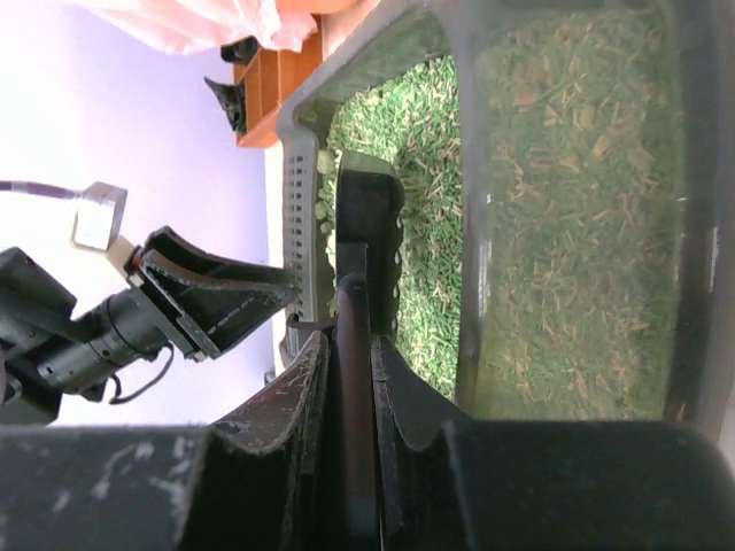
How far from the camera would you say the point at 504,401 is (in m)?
0.118

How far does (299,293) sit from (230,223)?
1.518 ft

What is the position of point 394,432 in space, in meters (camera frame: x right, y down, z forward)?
(0.004, 0.025, 0.074)

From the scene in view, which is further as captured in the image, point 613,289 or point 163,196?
point 163,196

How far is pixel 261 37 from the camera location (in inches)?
12.85

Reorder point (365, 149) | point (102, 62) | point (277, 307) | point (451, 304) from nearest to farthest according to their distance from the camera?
point (451, 304), point (365, 149), point (277, 307), point (102, 62)

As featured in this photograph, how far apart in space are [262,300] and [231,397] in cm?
52.1

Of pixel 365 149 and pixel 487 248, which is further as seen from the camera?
pixel 365 149

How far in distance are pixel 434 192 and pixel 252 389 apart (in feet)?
2.302

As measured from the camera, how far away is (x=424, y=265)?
26.2 centimetres

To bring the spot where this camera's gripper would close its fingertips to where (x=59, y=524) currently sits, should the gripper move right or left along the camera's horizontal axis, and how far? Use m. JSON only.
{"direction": "left", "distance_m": 0.017}

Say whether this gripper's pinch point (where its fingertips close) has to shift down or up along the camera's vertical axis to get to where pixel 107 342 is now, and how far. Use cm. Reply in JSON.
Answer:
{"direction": "down", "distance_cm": 3.1}

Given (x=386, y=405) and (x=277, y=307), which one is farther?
(x=277, y=307)

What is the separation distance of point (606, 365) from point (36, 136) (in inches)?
31.81

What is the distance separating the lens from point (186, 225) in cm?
76.8

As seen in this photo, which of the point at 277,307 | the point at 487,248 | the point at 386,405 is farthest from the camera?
the point at 277,307

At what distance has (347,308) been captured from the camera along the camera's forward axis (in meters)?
0.149

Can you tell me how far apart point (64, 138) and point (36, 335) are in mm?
478

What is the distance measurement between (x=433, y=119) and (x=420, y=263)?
8.0 centimetres

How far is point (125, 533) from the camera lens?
29 millimetres

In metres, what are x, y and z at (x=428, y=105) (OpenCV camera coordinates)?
(0.034, -0.096, 0.247)

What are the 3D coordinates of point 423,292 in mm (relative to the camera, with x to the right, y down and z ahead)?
(33, 8, 271)

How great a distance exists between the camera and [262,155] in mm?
806

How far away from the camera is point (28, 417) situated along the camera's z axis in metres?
0.348

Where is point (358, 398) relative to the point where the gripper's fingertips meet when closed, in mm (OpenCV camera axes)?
(2, 8, -44)

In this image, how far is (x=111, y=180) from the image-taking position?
0.714 m

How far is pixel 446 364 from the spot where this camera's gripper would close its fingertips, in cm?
13.6
